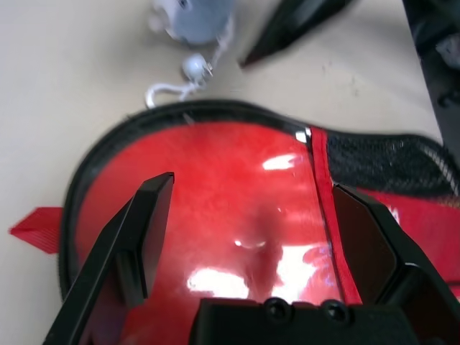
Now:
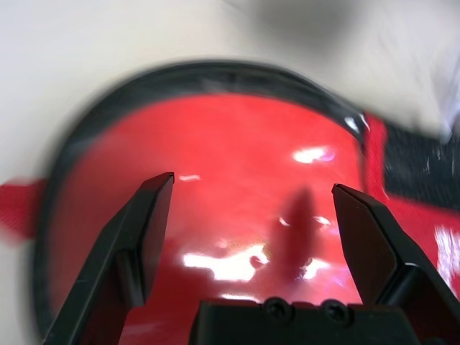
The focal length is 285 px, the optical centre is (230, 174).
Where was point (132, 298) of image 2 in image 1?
on the gripper
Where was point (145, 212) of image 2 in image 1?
on the gripper
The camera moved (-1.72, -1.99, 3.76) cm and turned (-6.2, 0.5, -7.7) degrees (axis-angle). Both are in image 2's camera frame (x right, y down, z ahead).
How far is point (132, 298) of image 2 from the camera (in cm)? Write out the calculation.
Match in image 1: it moves with the camera, so can't triangulate
Depth by eye ≈ 8.7 cm
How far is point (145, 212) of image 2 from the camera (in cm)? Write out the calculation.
Match in image 1: it moves with the camera, so can't triangulate
Depth by eye ≈ 9.4 cm
